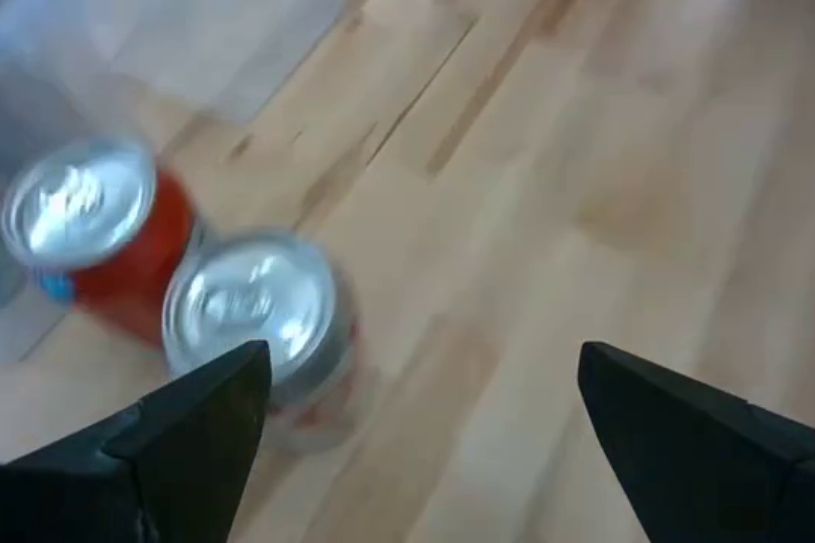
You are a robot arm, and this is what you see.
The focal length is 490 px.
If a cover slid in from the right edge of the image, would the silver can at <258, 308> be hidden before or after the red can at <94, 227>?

before

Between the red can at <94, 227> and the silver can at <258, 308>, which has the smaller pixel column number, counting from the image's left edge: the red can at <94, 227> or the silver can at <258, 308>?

the red can

